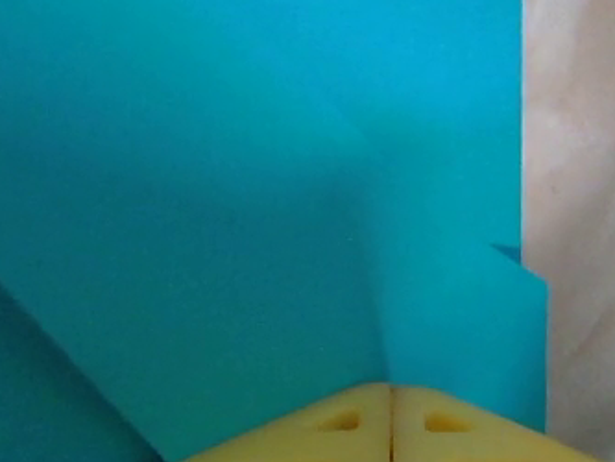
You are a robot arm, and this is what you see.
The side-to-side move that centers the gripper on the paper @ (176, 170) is 19 millimetres left.
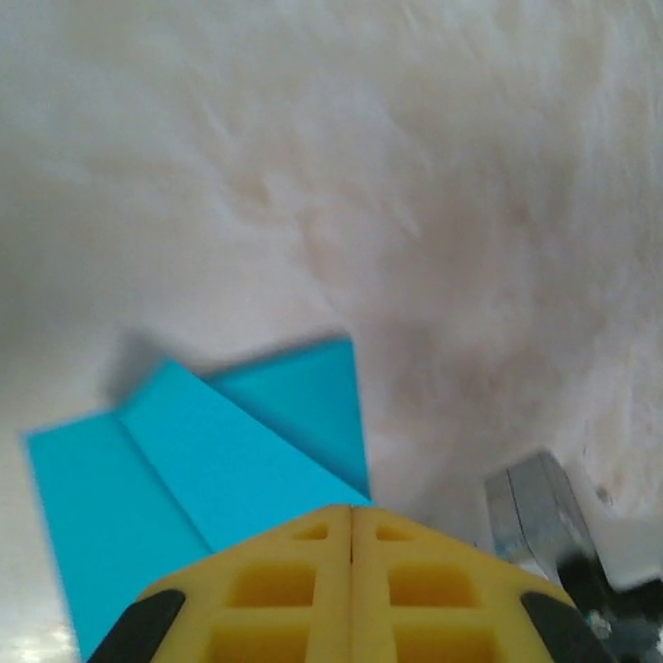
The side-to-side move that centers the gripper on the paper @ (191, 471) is 41 millimetres left.
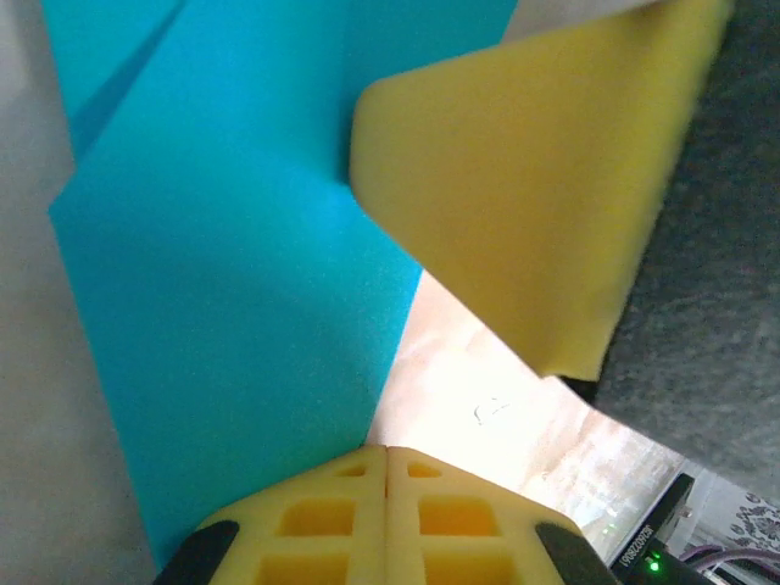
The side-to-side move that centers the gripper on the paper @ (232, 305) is 19 millimetres left.
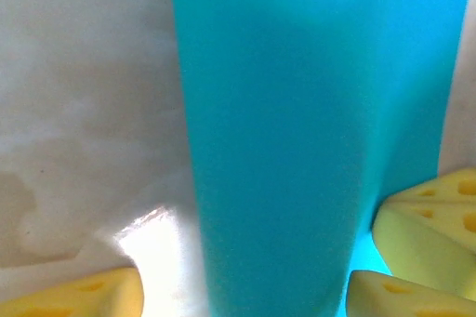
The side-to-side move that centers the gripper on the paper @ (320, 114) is 20 millimetres right.
